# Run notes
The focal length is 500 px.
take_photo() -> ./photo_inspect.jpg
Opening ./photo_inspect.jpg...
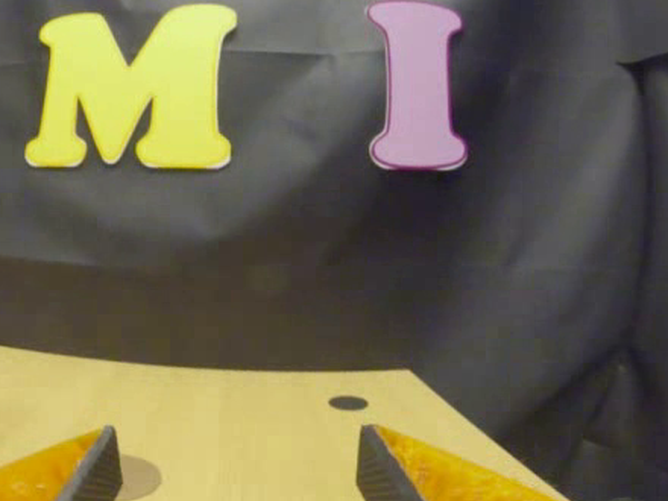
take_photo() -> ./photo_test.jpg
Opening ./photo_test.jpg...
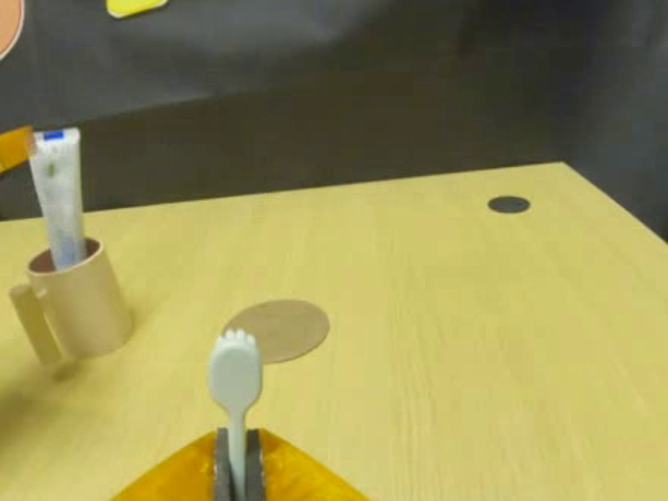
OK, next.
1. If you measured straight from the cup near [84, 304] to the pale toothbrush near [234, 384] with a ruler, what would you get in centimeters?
31.0 cm.
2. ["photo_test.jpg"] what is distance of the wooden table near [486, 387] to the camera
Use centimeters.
32.5 cm.
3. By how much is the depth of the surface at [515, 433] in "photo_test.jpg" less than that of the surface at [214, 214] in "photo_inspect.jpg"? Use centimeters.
43.1 cm.
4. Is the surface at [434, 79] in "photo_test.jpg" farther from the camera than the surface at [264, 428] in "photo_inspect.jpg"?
Yes.
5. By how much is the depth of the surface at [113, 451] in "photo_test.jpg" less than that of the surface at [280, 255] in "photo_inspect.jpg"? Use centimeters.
43.8 cm.
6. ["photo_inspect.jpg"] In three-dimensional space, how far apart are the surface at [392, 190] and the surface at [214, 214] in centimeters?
27.1 cm.
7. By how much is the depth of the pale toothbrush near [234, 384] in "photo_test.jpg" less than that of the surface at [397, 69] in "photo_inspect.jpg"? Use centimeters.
57.9 cm.
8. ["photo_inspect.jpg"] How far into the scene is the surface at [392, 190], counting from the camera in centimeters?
73.1 cm.
